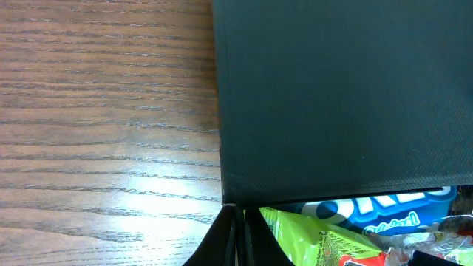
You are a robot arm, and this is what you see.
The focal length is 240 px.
> What's the straight-line gap from fingertip to the blue Oreo packet located at <400, 213>? Answer in m. Roughly is fine.
0.09
